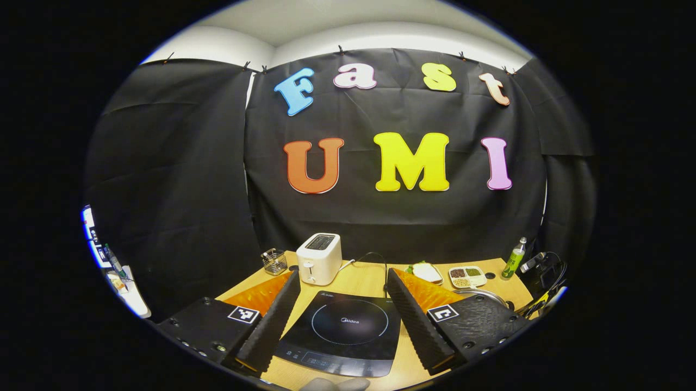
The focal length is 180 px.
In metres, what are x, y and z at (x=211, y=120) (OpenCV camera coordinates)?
(-0.709, -0.460, 0.613)

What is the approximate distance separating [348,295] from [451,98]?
1068 millimetres

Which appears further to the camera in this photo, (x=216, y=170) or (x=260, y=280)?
(x=216, y=170)

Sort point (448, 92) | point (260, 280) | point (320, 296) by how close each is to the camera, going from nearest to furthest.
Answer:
1. point (320, 296)
2. point (260, 280)
3. point (448, 92)

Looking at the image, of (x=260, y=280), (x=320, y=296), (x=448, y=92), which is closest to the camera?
(x=320, y=296)

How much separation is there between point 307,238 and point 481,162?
95.3cm

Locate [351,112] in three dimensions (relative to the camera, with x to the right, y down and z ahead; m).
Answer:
(0.024, -0.470, 0.745)

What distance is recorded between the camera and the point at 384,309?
1.226 ft

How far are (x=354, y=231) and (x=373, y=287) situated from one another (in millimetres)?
313

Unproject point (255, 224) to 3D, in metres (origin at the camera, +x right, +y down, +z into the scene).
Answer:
(-0.519, 0.169, 0.882)

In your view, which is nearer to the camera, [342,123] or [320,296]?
[320,296]

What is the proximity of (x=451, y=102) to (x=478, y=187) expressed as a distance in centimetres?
49.6

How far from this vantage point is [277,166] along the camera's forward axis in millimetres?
835

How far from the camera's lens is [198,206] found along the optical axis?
1.972 ft

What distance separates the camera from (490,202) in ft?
2.016

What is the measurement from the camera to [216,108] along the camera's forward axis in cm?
61.6

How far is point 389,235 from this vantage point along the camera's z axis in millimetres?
753

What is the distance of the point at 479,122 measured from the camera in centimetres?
59.6

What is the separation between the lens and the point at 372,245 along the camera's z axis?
2.547ft

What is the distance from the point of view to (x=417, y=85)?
2.143ft

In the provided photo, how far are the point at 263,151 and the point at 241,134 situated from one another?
0.616 feet

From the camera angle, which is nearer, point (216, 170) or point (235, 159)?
point (216, 170)

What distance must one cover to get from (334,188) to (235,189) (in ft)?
1.722
